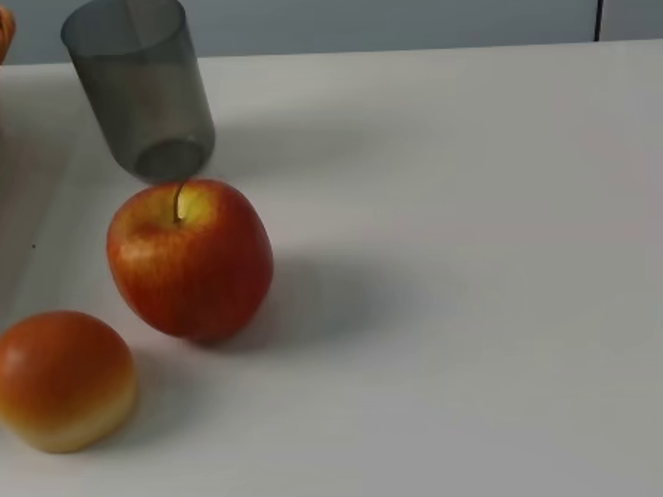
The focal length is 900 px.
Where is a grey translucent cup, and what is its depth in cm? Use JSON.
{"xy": [140, 83], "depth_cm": 51.2}
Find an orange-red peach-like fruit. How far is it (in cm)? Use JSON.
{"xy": [60, 379], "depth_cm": 40.0}
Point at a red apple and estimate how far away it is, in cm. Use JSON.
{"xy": [189, 258], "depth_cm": 42.8}
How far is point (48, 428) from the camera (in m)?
0.40
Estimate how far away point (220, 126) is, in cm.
59.2
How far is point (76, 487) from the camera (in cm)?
41.6
